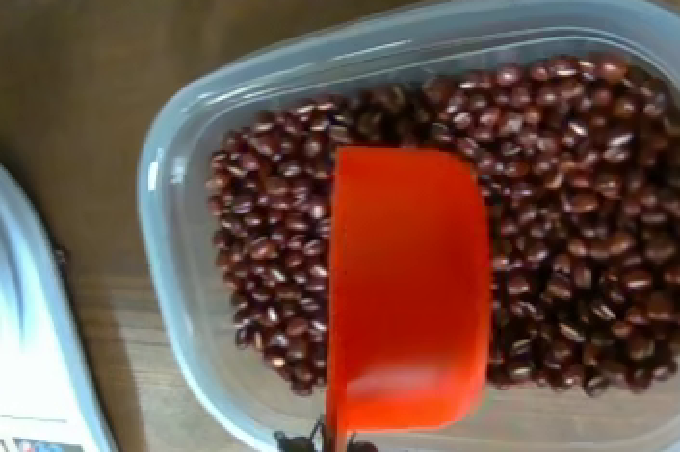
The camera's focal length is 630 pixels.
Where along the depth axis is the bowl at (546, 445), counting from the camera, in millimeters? Approximately 158 millimeters.
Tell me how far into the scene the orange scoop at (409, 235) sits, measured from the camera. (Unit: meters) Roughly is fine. The depth is 0.10 meters.
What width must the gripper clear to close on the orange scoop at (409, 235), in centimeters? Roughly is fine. I'd put it at 3 centimeters.
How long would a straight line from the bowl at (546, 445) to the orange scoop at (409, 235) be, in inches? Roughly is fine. My estimate is 3 inches.
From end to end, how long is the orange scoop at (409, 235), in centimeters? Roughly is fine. I make the orange scoop at (409, 235) about 5 centimeters.
